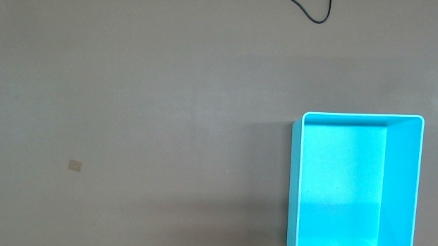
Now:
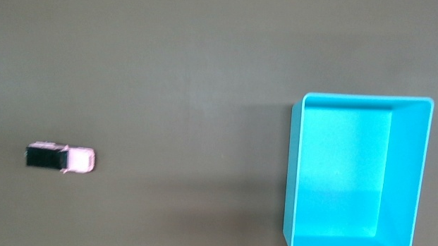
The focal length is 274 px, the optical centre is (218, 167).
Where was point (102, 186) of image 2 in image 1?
[112, 201]
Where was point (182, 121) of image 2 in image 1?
[189, 139]
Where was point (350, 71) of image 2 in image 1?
[346, 91]
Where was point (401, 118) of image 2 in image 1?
[395, 134]
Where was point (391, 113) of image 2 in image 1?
[385, 130]
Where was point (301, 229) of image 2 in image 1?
[304, 241]
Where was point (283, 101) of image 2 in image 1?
[284, 119]
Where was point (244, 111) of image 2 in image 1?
[247, 128]
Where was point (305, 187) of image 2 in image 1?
[306, 201]
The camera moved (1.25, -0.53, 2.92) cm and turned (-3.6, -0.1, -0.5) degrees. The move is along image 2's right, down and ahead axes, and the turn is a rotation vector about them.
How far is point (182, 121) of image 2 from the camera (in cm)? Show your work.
Same point in image 1: (189, 139)
Lens distortion: small
Corrected for the turn = (189, 139) rotated by (3.6, 0.1, 0.5) degrees = (190, 121)
Disparity in x = 190 - 182 = 8 px, too small to triangulate
Estimated depth ~ 58.9 cm
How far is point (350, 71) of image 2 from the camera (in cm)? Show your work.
Same point in image 1: (346, 91)
Lens distortion: small
Corrected for the turn = (346, 91) rotated by (3.6, 0.1, 0.5) degrees = (350, 73)
Disparity in y = 73 - 71 = 2 px, too small to triangulate
Estimated depth ~ 57.6 cm
